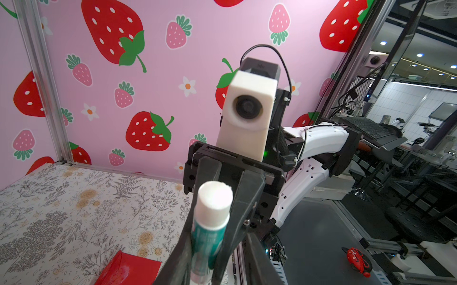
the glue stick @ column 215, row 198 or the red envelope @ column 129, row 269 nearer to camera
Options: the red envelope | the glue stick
the glue stick

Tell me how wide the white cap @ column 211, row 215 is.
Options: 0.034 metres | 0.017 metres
0.017 metres

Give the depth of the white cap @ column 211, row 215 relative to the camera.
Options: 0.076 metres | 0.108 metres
0.076 metres

